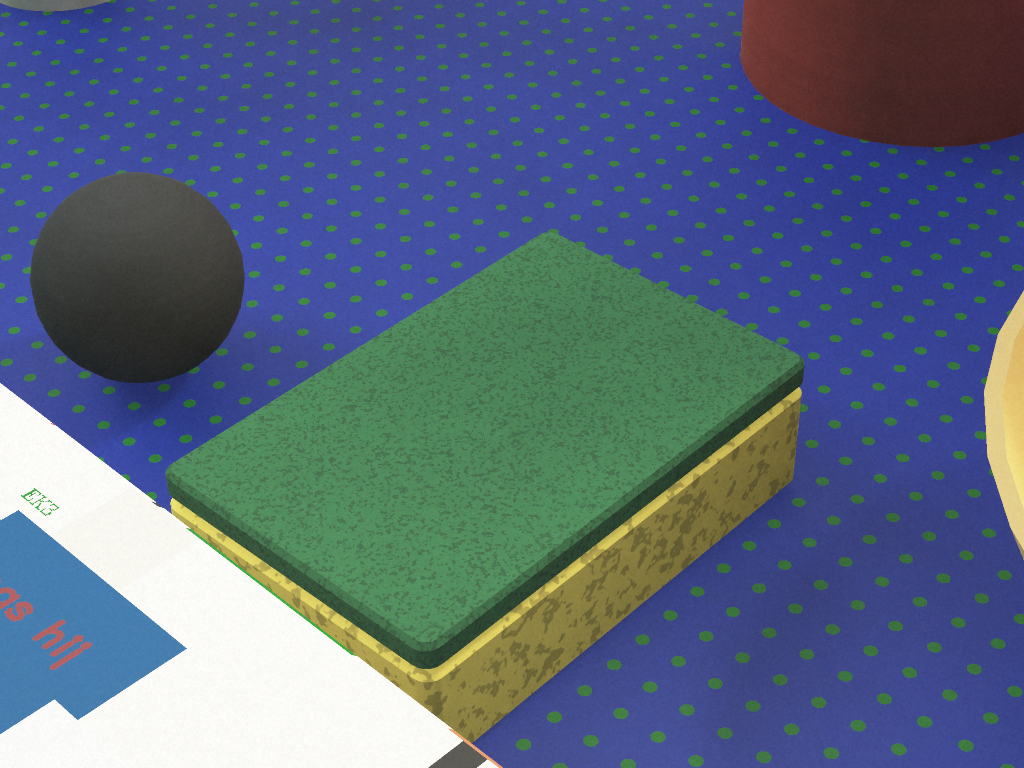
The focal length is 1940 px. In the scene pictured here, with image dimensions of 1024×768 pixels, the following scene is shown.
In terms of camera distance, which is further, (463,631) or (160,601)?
(463,631)

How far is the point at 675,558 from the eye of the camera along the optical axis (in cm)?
35.3

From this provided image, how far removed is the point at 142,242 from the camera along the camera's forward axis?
37.8 cm

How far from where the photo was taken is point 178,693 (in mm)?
205

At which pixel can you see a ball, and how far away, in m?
[137,277], 0.377 m

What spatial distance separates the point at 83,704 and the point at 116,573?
0.065 feet

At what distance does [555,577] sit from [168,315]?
104 mm

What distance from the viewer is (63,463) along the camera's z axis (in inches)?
9.24

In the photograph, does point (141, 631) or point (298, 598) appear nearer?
point (141, 631)

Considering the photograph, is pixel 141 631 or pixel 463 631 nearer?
pixel 141 631

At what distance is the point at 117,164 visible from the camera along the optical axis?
474 millimetres

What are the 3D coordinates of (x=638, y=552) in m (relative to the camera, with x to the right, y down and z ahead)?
(0.022, 0.030, 0.341)

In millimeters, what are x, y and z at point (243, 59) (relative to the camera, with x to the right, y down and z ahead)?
(-71, -86, 515)

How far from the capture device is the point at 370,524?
0.325m

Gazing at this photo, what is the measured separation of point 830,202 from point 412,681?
0.639ft

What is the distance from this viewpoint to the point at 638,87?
19.69 inches

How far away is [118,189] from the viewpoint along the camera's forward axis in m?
0.385

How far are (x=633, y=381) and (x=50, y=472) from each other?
0.474 ft
